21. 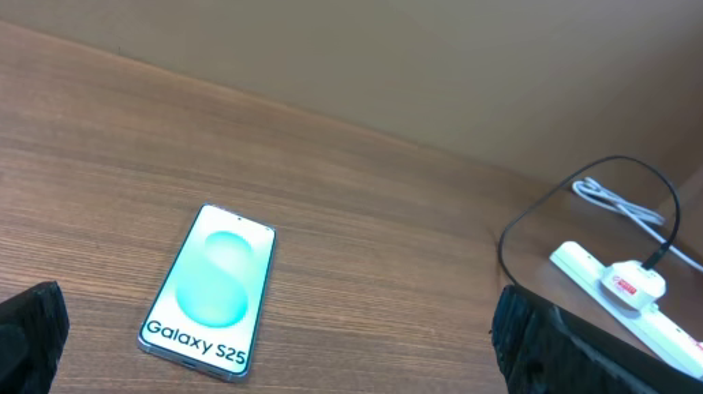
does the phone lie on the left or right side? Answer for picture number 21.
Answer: left
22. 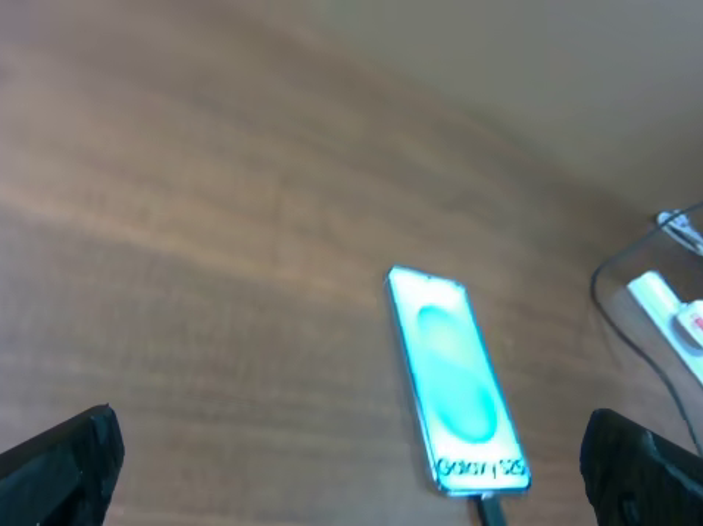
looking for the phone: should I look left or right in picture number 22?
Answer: right
